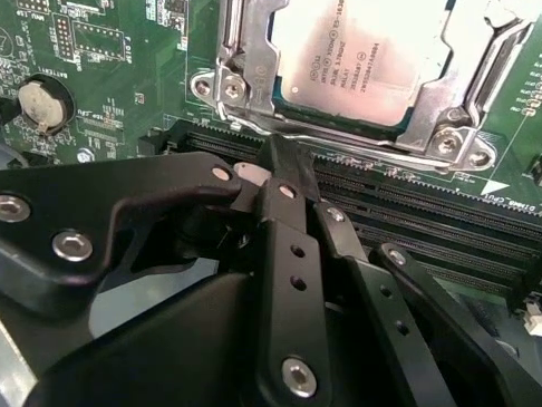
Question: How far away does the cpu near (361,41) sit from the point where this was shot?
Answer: Looks like 12.2 cm.

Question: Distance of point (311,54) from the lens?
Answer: It's about 12.8 cm away.

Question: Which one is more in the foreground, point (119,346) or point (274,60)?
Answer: The nearer one is point (119,346).

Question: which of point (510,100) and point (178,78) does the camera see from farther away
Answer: Point (178,78).

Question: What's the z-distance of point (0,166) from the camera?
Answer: Estimated at 20.0 cm.

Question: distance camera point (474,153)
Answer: The camera is 14.4 cm from point (474,153).

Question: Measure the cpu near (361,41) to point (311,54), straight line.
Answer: I'd say 1.5 cm.

